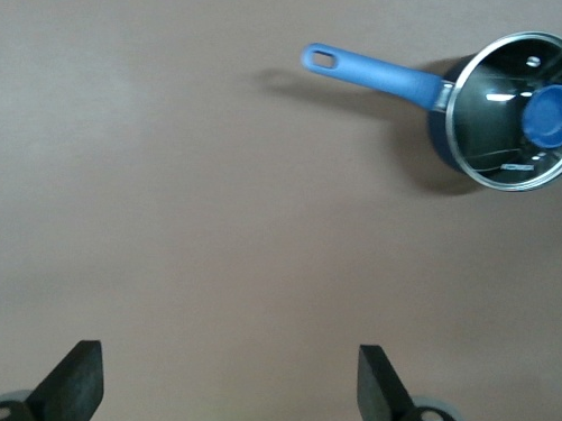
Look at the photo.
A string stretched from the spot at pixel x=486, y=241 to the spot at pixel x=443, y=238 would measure 60 mm.
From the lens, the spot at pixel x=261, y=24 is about 532 mm away.
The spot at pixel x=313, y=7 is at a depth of 531 mm.
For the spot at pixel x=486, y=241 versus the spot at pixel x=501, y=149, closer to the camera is the spot at pixel x=501, y=149.
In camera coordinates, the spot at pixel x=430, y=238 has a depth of 609 mm.
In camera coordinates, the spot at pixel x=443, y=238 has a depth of 610 mm.
